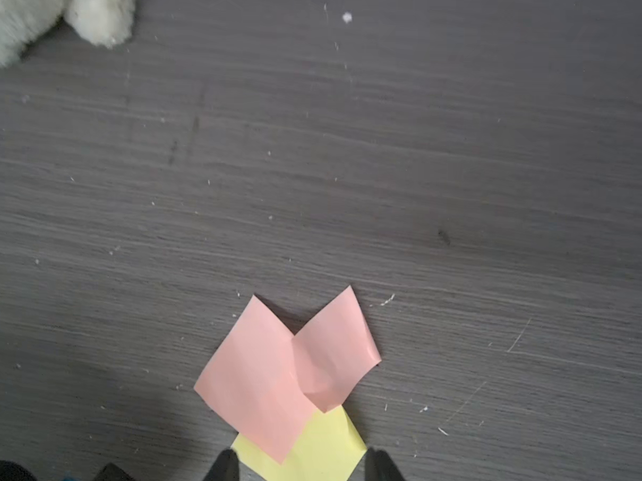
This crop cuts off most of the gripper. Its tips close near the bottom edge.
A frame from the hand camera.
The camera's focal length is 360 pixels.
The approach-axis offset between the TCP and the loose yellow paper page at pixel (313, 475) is 9.1 cm.
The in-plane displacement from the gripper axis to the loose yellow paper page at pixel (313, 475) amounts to 0.2 cm to the right and 13.6 cm down.
